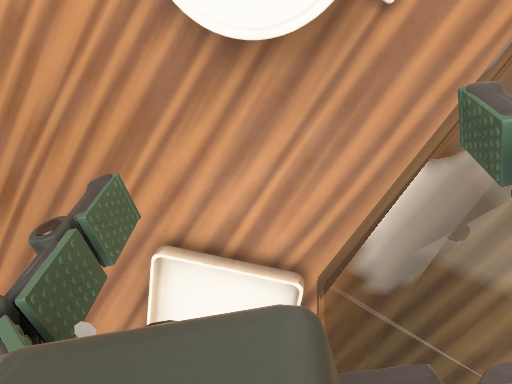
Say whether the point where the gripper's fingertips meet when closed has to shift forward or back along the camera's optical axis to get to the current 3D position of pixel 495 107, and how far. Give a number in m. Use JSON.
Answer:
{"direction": "back", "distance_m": 0.041}

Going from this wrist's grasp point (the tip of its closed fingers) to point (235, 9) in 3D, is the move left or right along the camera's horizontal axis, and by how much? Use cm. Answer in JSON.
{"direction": "left", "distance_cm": 2.2}

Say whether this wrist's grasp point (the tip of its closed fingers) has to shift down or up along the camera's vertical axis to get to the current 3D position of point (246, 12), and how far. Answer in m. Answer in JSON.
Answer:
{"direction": "up", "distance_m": 0.087}

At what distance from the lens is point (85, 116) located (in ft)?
1.009

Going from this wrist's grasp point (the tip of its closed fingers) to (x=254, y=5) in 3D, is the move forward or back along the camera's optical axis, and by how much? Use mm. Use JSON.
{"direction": "forward", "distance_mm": 58}

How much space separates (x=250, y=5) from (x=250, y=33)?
0.048 ft

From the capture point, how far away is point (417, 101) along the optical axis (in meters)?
0.271

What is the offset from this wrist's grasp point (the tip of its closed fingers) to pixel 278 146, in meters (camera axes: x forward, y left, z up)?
(0.123, -0.005, 0.019)

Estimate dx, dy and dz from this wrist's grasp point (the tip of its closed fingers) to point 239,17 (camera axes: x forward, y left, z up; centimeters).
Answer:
(6.3, 2.0, 8.5)

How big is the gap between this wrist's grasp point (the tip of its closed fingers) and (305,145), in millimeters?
124

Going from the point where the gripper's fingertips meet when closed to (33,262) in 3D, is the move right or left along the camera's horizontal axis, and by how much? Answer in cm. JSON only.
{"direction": "left", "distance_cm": 8.3}

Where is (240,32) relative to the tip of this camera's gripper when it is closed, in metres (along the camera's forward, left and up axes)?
(0.064, 0.020, 0.077)

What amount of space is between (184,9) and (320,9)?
77 mm

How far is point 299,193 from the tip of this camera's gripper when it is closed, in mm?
136

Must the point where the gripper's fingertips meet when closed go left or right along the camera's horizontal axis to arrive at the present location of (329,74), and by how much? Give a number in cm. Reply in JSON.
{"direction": "right", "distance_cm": 3.8}

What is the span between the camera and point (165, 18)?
0.275 meters

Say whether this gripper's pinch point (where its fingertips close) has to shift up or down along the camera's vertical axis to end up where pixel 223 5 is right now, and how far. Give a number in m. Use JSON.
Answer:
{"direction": "up", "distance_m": 0.091}

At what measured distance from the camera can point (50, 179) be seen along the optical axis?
0.331 meters

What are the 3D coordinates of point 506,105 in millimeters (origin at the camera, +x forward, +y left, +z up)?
(129, -78, 27)

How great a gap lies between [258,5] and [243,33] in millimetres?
17
